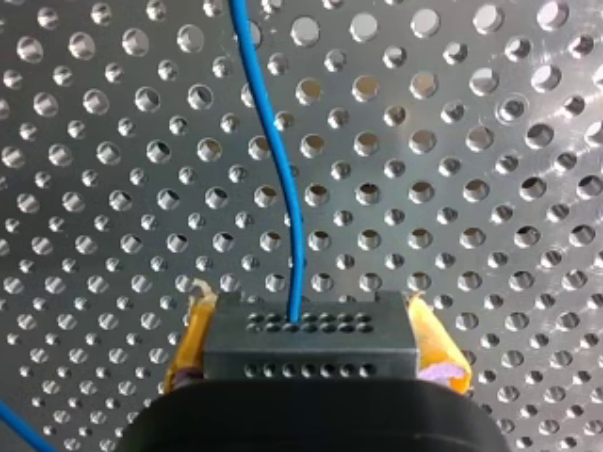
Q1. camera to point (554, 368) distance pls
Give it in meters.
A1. About 0.248m.

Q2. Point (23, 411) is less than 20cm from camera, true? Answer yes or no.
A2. no

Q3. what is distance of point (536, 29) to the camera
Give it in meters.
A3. It's roughly 0.188m from the lens.

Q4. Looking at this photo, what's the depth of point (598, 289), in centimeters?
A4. It's roughly 22.9cm from the lens.

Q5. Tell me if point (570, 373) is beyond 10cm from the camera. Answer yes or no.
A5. yes

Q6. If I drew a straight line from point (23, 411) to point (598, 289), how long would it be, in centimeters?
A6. Roughly 28.2cm in a straight line.

